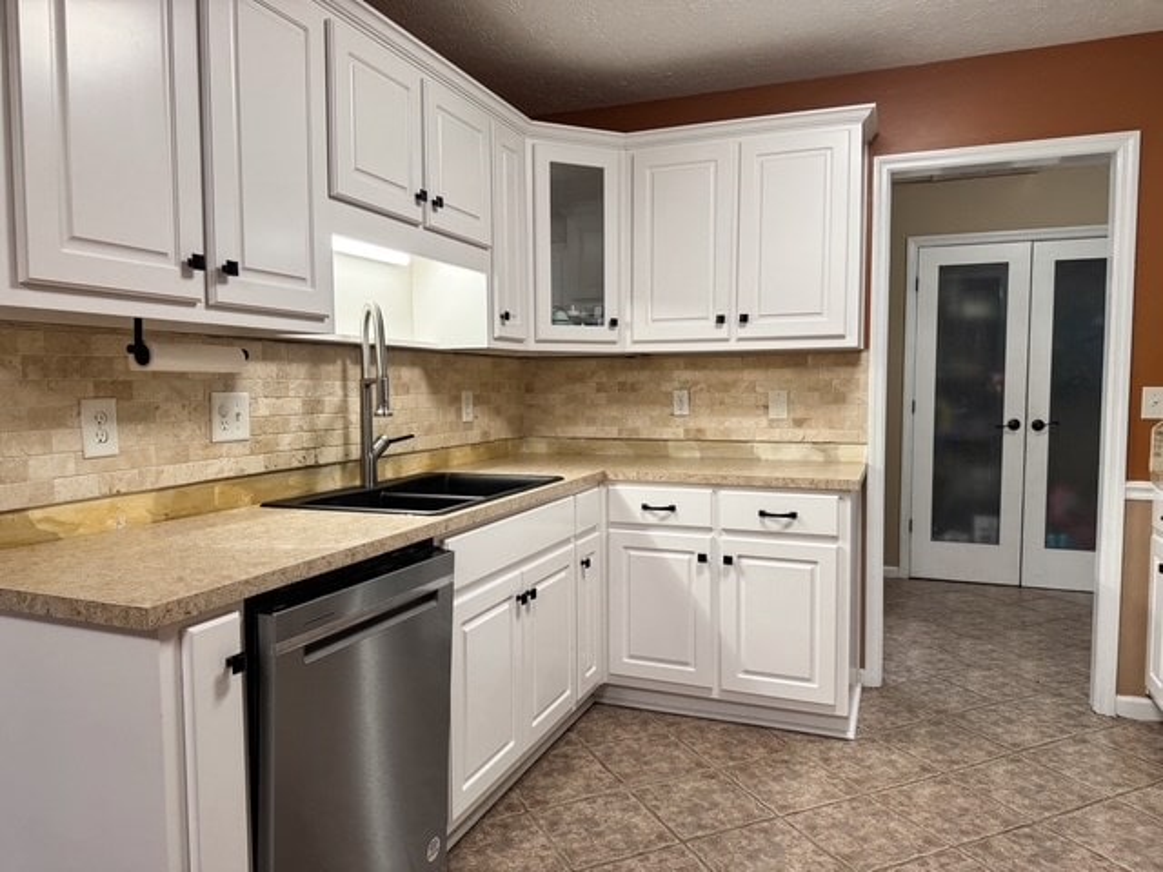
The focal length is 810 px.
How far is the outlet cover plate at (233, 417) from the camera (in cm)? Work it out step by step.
Edge pixels: (230, 391), (230, 442)
Actual size: about 13.0 cm
Apparent size = 442 - 391 = 51 px
Depth = focal length * actual size / apparent size = 810 * 13.0 / 51 = 206.5 cm
